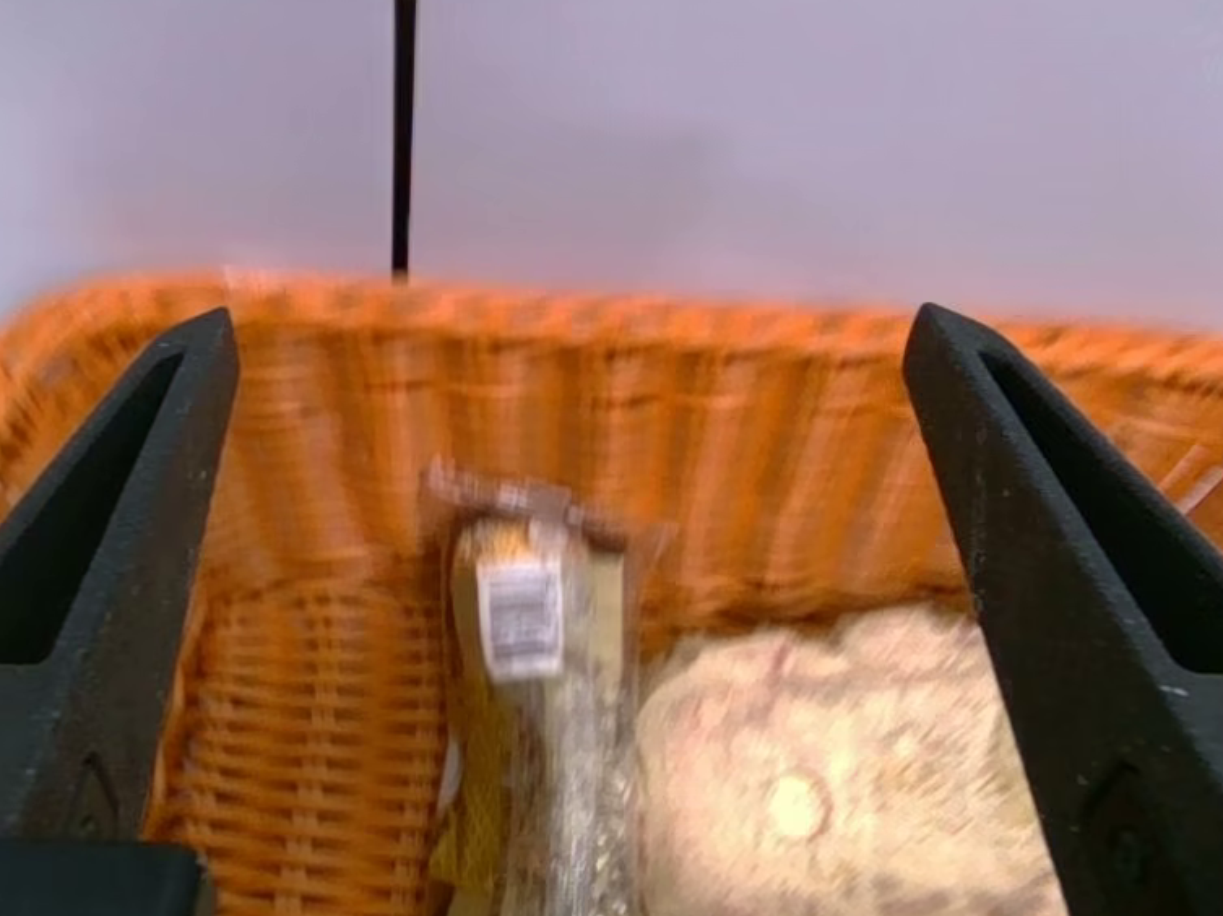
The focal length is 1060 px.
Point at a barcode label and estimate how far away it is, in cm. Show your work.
Pixel: (522, 585)
Endpoints: (518, 563), (523, 679)
Apparent size = √((523 − 518)² + (679 − 563)²) = 116 px
Real size ≈ 2.4 cm
Distance from the camera = focal length × real size ÷ apparent size = 1060 × 2.4 ÷ 116 = 21.9 cm
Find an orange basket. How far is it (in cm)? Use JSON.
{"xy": [717, 414], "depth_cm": 23.4}
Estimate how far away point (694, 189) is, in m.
0.20
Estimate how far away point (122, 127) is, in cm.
19.4
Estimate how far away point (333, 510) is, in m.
0.26
